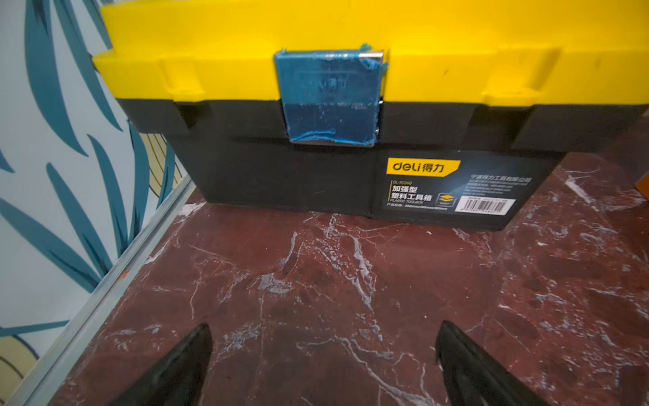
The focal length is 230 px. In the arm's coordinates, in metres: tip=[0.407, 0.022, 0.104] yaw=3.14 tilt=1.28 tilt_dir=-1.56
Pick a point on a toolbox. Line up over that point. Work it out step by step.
Toolbox: at (316, 168)
Spot straight below the gripper: (327, 380)
Error right in the picture ~ -0.006 m
Error up in the picture ~ 0.132 m
Picture right, in the arm's axes = (cos(yaw), sin(yaw)) = (cos(3.14), sin(3.14)) = (-1.000, 0.002)
Picture up, in the arm's axes = (-sin(yaw), cos(yaw)) = (-0.002, -1.000)
Move = error right * picture right + error up * picture up = -0.006 * (-1.000, 0.002) + 0.132 * (-0.002, -1.000) = (0.006, -0.132) m
Target = tip + move = (0.407, 0.022) + (0.006, -0.132) = (0.413, -0.110) m
Distance to move = sqrt(0.006**2 + (-0.132)**2) = 0.132 m
Lined up already (within 0.02 m)? 0.132 >= 0.02, so no
